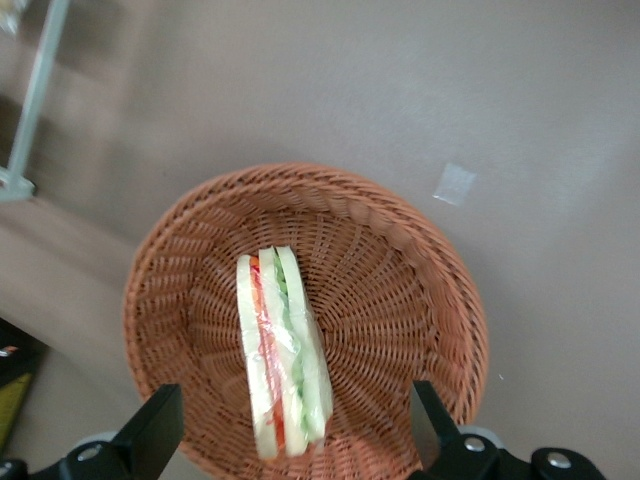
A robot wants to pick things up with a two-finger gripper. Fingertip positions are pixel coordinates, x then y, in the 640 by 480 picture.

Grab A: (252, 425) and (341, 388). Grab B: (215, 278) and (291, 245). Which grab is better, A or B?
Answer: A

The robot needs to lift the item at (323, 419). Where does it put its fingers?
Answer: [[241, 403], [339, 378]]

